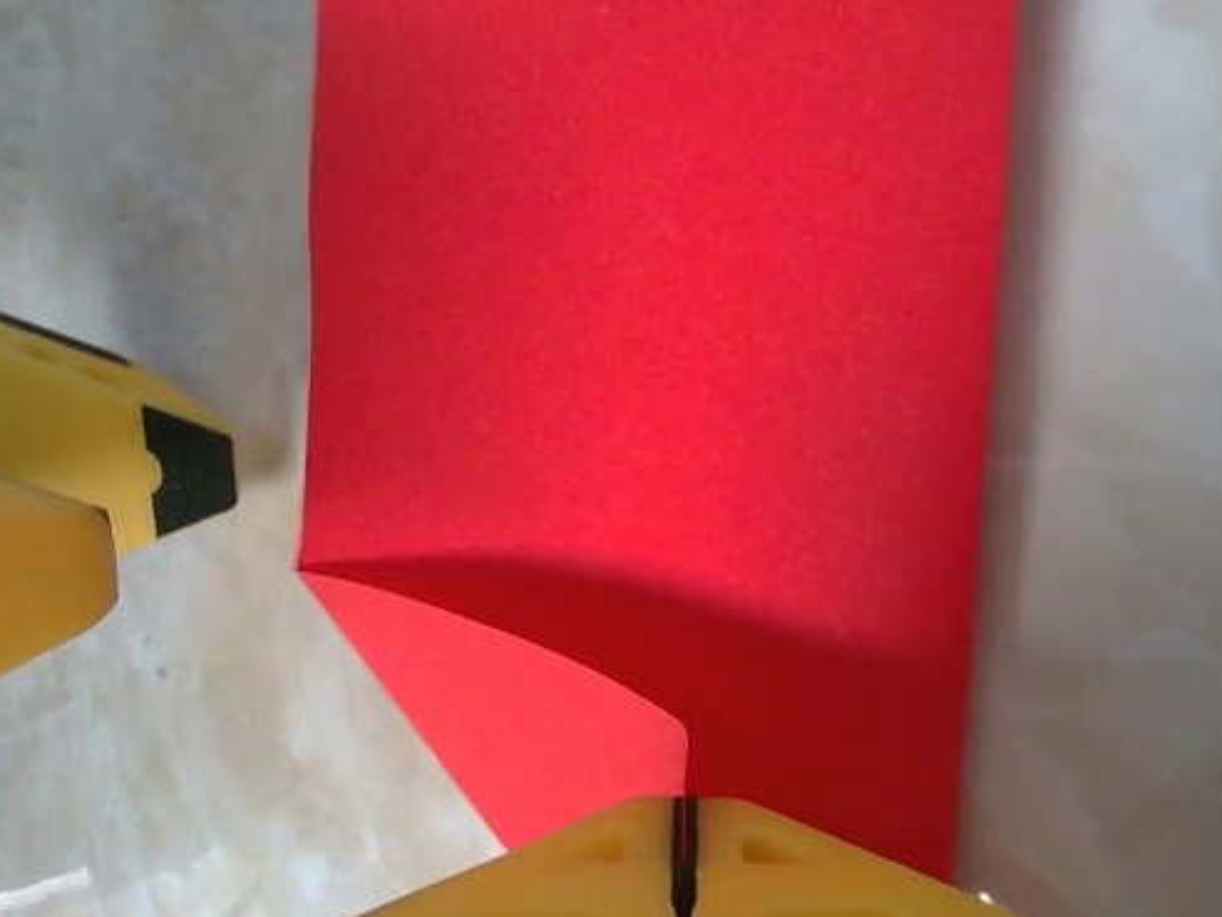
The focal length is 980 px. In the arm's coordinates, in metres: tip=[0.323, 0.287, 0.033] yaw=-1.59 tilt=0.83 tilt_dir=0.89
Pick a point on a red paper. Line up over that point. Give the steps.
Red paper: pixel (664, 135)
Where the gripper would land: (800, 803)
Offset right in the image ≈ -0.018 m
Offset up in the image ≈ 0.079 m
Image right, in the arm's axes = (cos(yaw), sin(yaw)) = (cos(-1.59), sin(-1.59)) = (-0.019, -1.000)
Image up, in the arm's axes = (-sin(yaw), cos(yaw)) = (1.000, -0.019)
Move = offset right * image right + offset up * image up = -0.018 * (-0.019, -1.000) + 0.079 * (1.000, -0.019) = (0.079, 0.016) m
New position = tip + move = (0.323, 0.287) + (0.079, 0.016) = (0.402, 0.303) m
Length of the move = sqrt(0.079^2 + 0.016^2) = 0.081 m
Lined up already (within 0.02 m)? 0.081 >= 0.02, so no
